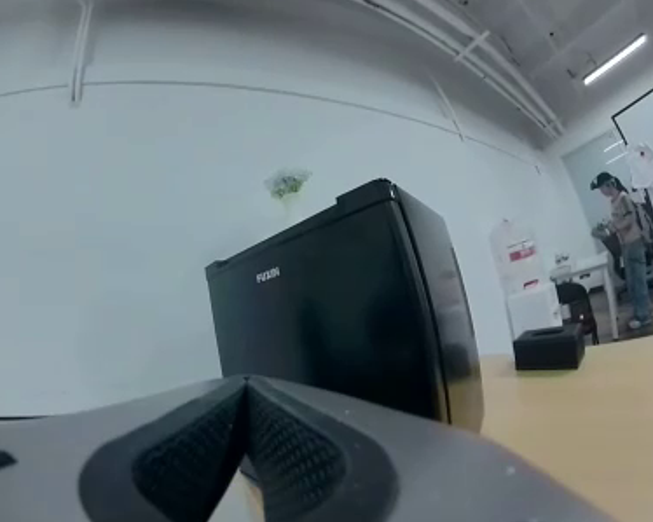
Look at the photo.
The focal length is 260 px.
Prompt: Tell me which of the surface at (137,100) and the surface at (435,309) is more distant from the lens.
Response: The surface at (137,100)

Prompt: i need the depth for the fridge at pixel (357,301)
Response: 328mm

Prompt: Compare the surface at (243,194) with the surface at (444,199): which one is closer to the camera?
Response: The surface at (243,194)

